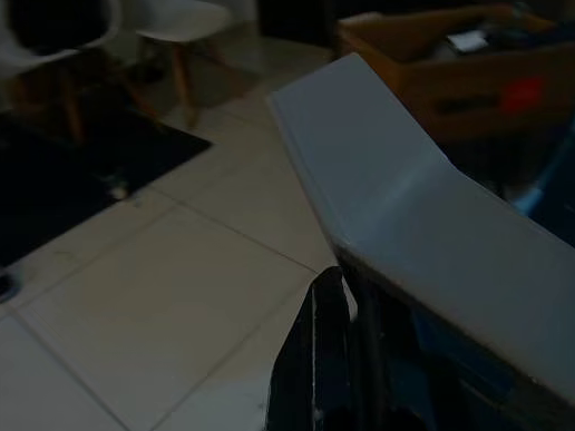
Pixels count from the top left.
less depth (the spot at pixel <204, 378> vs the spot at pixel <409, 282>): the spot at pixel <409, 282>
less depth (the spot at pixel <350, 214> vs the spot at pixel <526, 120>): the spot at pixel <350, 214>
less depth (the spot at pixel <335, 76> vs the spot at pixel <405, 240>): the spot at pixel <405, 240>
the spot at pixel <522, 10> distance from viewpoint: 36 inches
est. distance the spot at pixel <522, 10> to the spot at pixel <204, 378>: 40 inches
